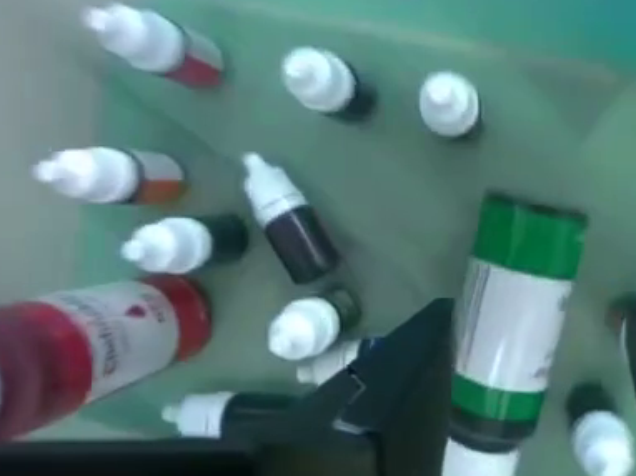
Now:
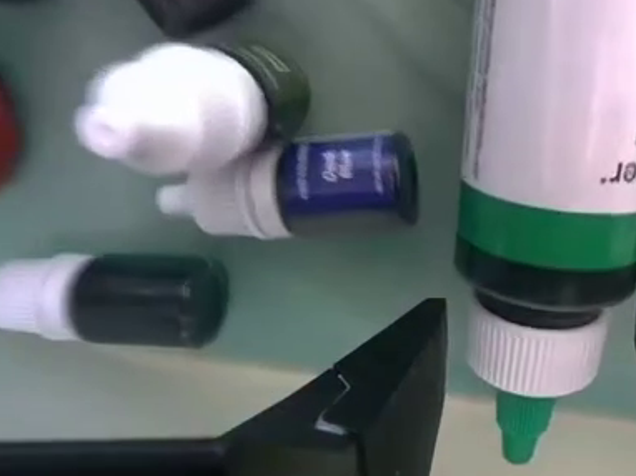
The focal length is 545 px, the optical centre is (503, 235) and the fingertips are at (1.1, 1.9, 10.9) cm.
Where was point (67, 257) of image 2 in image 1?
[223, 393]
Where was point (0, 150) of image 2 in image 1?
[199, 338]
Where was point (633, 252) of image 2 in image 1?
[535, 411]
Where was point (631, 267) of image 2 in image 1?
[534, 419]
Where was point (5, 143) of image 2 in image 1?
[203, 335]
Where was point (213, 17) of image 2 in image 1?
[317, 275]
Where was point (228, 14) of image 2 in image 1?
[324, 273]
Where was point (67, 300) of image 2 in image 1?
[223, 416]
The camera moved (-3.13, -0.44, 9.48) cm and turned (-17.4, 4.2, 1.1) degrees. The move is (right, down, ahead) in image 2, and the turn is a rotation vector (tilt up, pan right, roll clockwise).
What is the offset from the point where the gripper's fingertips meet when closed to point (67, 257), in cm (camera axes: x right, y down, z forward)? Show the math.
In image 1: (223, 393)
Lens distortion: small
Corrected for the turn = (223, 393) rotated by (17.4, -4.2, -1.1) degrees = (185, 232)
Disparity in x = 185 - 67 = 118 px
Pixels from centre = 185 - 503 = -318 px
Depth = (focal length × move right - pixels from centre × move ahead) / disparity = (545 × (-3.13) - (-318) × 9.48) / 118 = (-1705.85 - (-3014.64)) / 118 = 1308.79 / 118 = 11.1 cm
Right of the camera = (x - centre x) × depth / focal length = (67 - 503) × 11.1 / 545 = -8.9 cm
Down from the camera = (y - centre y) × depth / focal length = (257 - 235) × 11.1 / 545 = 0.4 cm
From the fingertips = (right, down, depth) - fingertips = (-8.9, 0.4, 11.1) - (1.1, 1.9, 10.9) = (-10.0, -1.5, 0.2) cm
Between the fingers? no
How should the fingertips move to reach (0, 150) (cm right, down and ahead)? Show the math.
In image 1: (199, 338)
Lens distortion: small
Corrected for the turn = (199, 338) rotated by (17.4, -4.2, -1.1) degrees = (149, 178)
Disparity in x = 149 - 0 = 149 px
Pixels from centre = 149 - 503 = -354 px
Depth = (focal length × move right - pixels from centre × move ahead) / disparity = (545 × (-3.13) - (-354) × 9.48) / 149 = (-1705.85 - (-3355.92)) / 149 = 1650.07 / 149 = 11.1 cm
Right of the camera ≈ -10.4 cm
Down from the camera ≈ -1.8 cm
From the fingertips = (right, down, depth) - fingertips = (-10.4, -1.8, 11.1) - (1.1, 1.9, 10.9) = (-11.5, -3.7, 0.2) cm
Between the fingers? no
